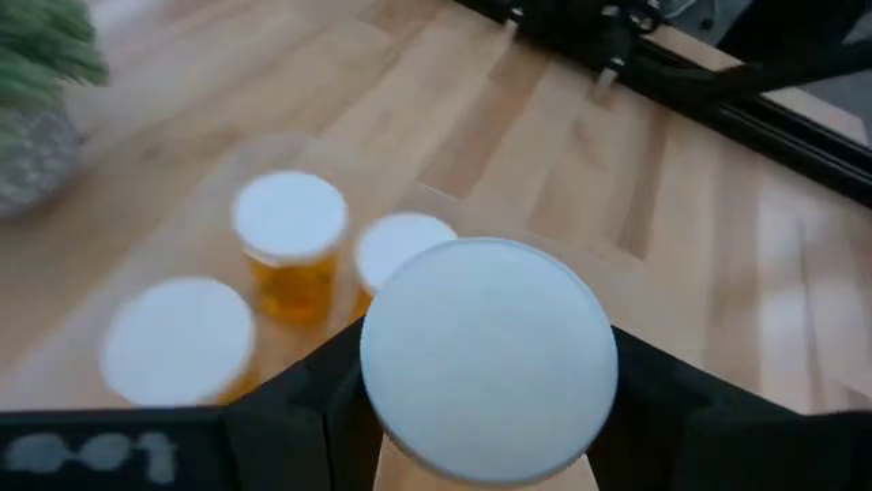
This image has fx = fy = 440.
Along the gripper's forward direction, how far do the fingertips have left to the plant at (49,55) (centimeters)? Ignoring sideways offset, the plant at (49,55) is ahead of the fingertips along the gripper's pointing direction by 9.8 cm.
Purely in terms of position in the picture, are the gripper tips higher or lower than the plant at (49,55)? In the picture, the gripper tips appear lower than the plant at (49,55).
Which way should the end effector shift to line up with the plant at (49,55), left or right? Relative to my fingers, the plant at (49,55) is on my left.
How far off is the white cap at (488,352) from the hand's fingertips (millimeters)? The Euclidean distance from the gripper fingertips to the white cap at (488,352) is 32 mm.
